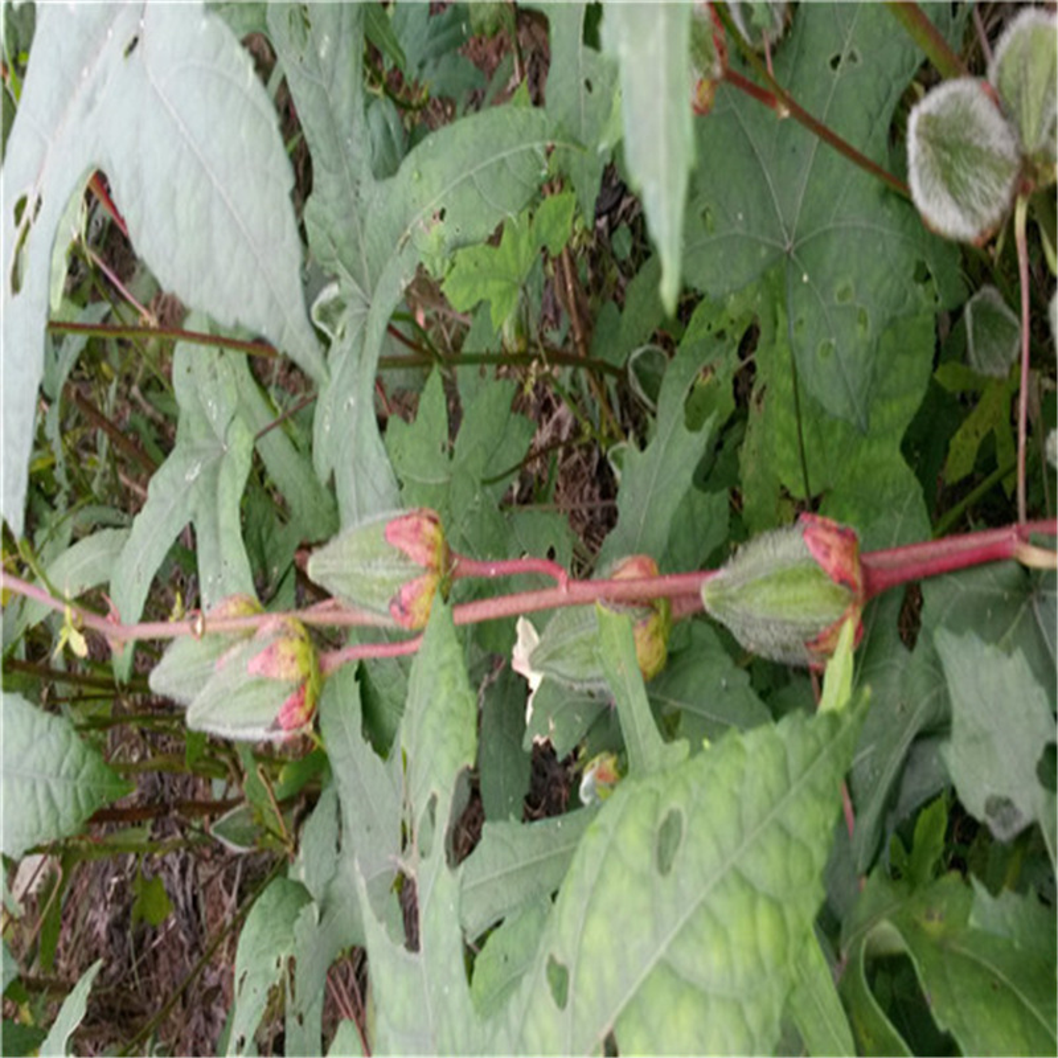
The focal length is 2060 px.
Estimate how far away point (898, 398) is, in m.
0.46
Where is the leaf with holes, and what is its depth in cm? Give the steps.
Pixel: (660, 467)
Endpoints: (628, 554), (700, 345)
Size in the image = sqrt((700 - 628)^2 + (554 - 345)^2) = 221 px
True size: about 5.0 cm
Depth = focal length * true size / size in the image = 2060 * 5.0 / 221 = 46.6 cm
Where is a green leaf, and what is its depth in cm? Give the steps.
Pixel: (405, 238)
Endpoints: (341, 520), (500, 107)
Size in the image = sqrt((500 - 341)^2 + (520 - 107)^2) = 443 px
True size: about 9.7 cm
Depth = focal length * true size / size in the image = 2060 * 9.7 / 443 = 45.1 cm
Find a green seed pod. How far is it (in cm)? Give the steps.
Pixel: (790, 591)
Endpoints: (728, 628), (858, 549)
Size in the image = sqrt((858 - 728)^2 + (628 - 549)^2) = 152 px
True size: about 3.0 cm
Depth = focal length * true size / size in the image = 2060 * 3.0 / 152 = 40.7 cm
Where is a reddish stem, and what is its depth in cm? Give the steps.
Pixel: (1025, 353)
Endpoints: (1022, 195), (1022, 523)
Size in the image = 523 - 195 = 328 px
True size: about 6.3 cm
Depth = focal length * true size / size in the image = 2060 * 6.3 / 328 = 39.6 cm
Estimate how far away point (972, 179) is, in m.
0.41
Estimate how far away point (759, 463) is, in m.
0.49
